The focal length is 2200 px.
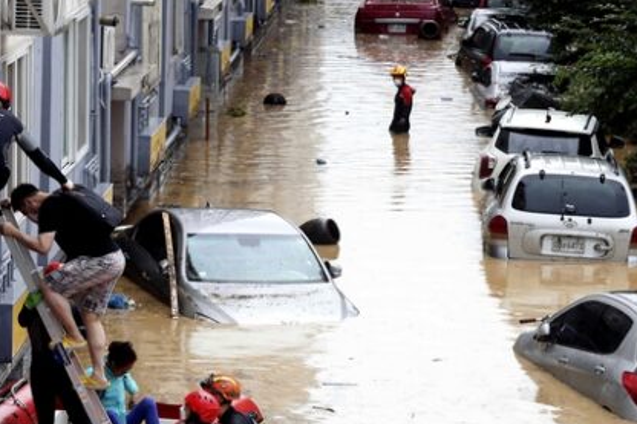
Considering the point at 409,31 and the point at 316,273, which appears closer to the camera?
the point at 316,273

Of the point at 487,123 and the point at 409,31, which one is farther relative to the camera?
the point at 409,31

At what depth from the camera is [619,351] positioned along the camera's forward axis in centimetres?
1786

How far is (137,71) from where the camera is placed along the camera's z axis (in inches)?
1084

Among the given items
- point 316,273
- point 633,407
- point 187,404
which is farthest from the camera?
point 316,273

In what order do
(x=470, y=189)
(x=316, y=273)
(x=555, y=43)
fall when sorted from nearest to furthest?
(x=316, y=273), (x=470, y=189), (x=555, y=43)

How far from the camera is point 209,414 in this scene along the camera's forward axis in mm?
13830

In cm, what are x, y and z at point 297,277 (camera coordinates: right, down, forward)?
(-21, 66, 2187)

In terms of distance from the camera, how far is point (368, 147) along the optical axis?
34894 mm

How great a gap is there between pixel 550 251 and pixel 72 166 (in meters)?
5.88

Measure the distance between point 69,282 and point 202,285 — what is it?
5.84 m

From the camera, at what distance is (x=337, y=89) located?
137 feet

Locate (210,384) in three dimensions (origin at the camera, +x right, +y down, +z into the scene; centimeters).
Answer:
(-69, 111, 1410)

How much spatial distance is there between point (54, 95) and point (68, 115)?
60.4 inches

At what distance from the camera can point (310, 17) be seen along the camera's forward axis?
53.8 metres

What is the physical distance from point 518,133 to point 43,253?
14.9m

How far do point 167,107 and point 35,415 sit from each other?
17240 mm

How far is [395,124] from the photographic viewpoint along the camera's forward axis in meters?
36.3

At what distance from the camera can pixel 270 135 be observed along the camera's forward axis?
35948 millimetres

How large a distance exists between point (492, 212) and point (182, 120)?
31.8ft

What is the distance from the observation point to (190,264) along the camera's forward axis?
21890 millimetres

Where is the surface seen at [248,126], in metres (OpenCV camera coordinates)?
(-1.17, -1.44, 36.94)

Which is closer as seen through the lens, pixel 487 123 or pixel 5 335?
pixel 5 335
